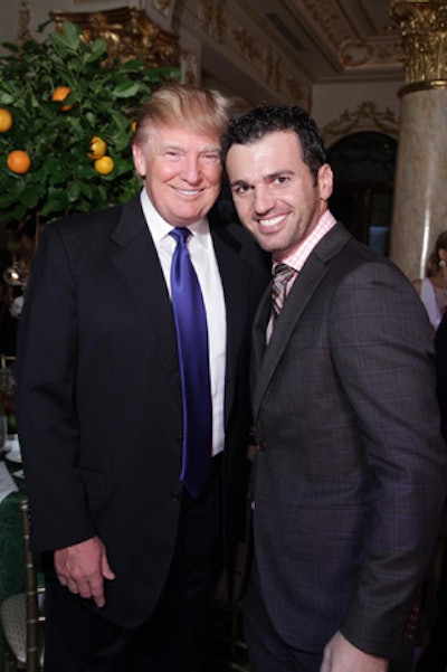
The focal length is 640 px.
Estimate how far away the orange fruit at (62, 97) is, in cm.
177.1
